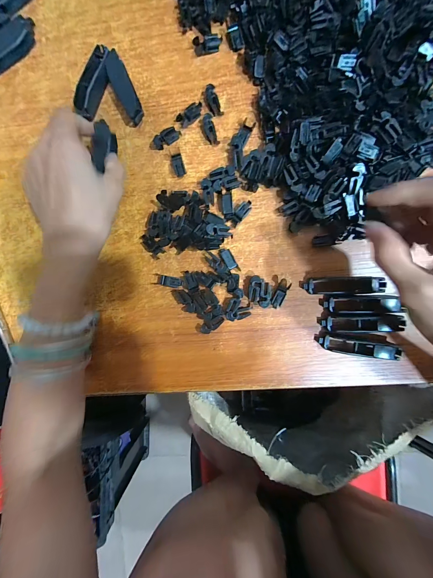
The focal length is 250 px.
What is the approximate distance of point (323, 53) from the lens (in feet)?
0.751

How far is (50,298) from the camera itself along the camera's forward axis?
203 millimetres

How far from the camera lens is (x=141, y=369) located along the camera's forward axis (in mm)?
274

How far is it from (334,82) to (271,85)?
61mm

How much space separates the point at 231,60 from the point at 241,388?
0.345m

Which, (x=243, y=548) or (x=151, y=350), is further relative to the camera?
(x=151, y=350)

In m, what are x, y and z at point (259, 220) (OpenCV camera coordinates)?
(0.045, -0.072, 0.259)

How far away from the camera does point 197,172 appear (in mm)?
264

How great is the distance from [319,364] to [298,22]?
1.084ft

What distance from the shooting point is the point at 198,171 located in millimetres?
264

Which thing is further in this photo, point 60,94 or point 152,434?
point 152,434

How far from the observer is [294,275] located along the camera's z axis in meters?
0.258

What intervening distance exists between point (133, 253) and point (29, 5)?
0.301 metres

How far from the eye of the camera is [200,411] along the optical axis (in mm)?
288

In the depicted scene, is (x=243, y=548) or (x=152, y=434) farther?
(x=152, y=434)

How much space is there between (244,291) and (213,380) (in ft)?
0.336

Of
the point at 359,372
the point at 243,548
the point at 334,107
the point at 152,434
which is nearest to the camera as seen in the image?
the point at 243,548

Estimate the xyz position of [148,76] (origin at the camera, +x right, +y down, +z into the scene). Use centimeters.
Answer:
(-7.3, -22.9, 26.7)

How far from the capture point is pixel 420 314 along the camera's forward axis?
150 mm

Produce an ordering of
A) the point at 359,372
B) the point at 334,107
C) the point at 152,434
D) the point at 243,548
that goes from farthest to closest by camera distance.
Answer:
1. the point at 152,434
2. the point at 359,372
3. the point at 334,107
4. the point at 243,548

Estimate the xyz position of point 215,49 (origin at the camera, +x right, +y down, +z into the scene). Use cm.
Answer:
(-0.1, -24.9, 25.7)

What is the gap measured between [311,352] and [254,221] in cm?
14.9

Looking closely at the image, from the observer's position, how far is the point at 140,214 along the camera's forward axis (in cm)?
27.0
